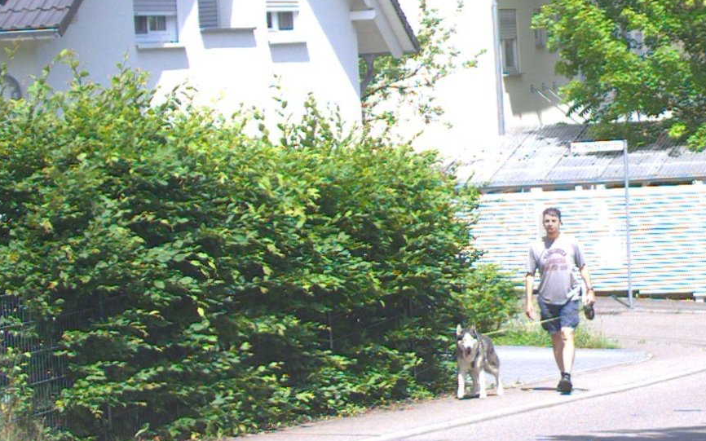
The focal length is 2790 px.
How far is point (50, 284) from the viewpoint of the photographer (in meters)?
18.2

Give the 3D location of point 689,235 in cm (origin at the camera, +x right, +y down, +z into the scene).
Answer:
(571, 26, 4727)

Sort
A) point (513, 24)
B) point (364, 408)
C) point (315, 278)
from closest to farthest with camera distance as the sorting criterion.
point (315, 278), point (364, 408), point (513, 24)

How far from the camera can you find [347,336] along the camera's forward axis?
2399cm

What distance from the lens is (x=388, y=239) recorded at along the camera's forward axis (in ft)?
82.1

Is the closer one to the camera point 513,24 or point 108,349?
point 108,349

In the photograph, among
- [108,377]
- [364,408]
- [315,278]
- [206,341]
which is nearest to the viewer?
[108,377]

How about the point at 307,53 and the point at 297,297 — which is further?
the point at 307,53

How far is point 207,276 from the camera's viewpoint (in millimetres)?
20031

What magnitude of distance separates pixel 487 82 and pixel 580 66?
5.12 m

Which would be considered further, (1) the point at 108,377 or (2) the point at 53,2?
(2) the point at 53,2

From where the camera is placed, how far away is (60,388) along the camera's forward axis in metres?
18.7

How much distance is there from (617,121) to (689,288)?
505 centimetres

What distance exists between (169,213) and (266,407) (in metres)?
2.14

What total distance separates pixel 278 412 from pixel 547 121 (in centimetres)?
3194

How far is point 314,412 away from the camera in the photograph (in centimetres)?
2279

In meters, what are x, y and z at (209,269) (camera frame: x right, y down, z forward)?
(-1.04, 0.36, 20.46)

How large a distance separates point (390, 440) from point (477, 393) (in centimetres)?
695

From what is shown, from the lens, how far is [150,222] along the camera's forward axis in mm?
19439

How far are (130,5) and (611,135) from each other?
2189 centimetres

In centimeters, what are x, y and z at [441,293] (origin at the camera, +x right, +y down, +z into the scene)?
(83, 68, 2616)

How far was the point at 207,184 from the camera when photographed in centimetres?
2025

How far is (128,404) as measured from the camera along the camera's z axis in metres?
19.1
